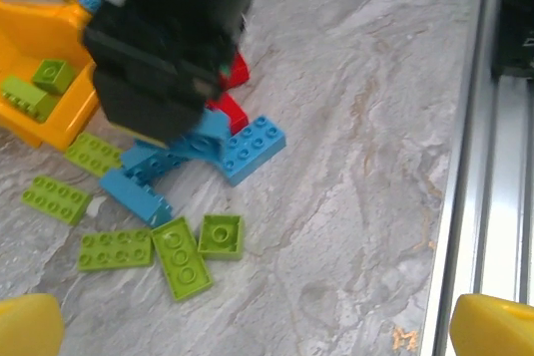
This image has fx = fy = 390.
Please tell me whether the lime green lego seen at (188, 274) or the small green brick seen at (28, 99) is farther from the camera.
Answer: The small green brick
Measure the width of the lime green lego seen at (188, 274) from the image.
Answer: 2.9 cm
